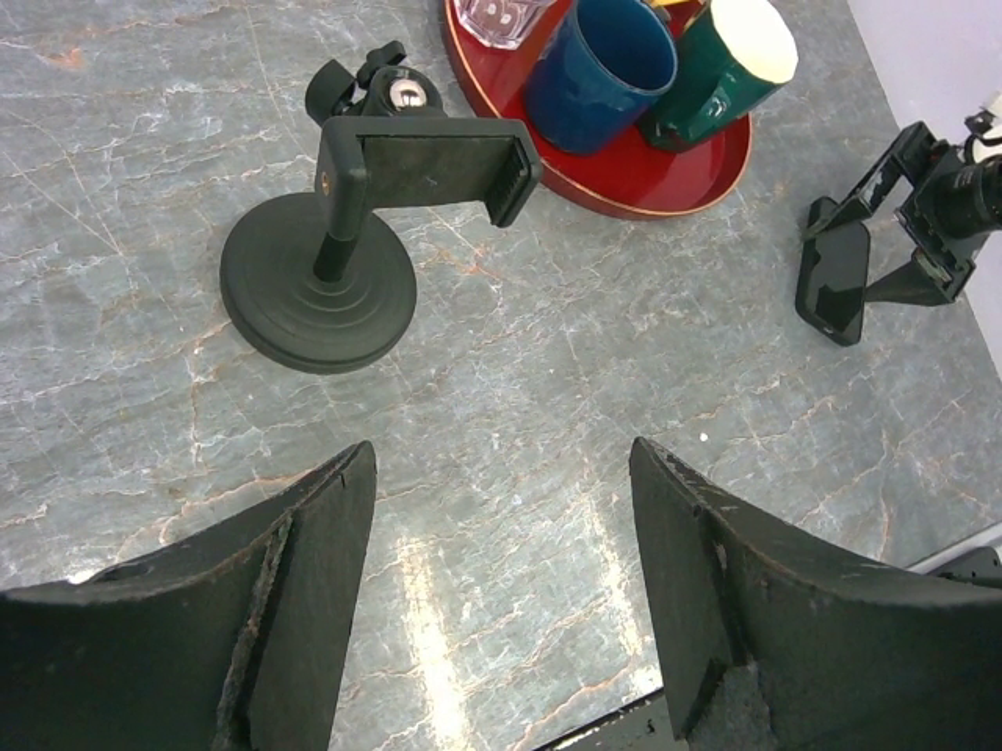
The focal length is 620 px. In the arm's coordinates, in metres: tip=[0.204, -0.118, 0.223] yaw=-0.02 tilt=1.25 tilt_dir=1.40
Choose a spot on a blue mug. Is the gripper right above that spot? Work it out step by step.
Blue mug: pixel (617, 46)
Spot straight below the gripper: (342, 530)
Error right in the picture ~ 0.160 m
Error up in the picture ~ 0.355 m
Picture right, in the arm's axes = (cos(yaw), sin(yaw)) = (cos(-0.02), sin(-0.02)) = (1.000, -0.020)
Picture up, in the arm's axes = (-sin(yaw), cos(yaw)) = (0.020, 1.000)
Move = error right * picture right + error up * picture up = 0.160 * (1.000, -0.020) + 0.355 * (0.020, 1.000) = (0.167, 0.352) m
New position = tip + move = (0.204, -0.118) + (0.167, 0.352) = (0.371, 0.234) m
Length of the move = sqrt(0.167**2 + 0.352**2) = 0.390 m
Lined up (within 0.02 m)? 0.390 >= 0.02, so no
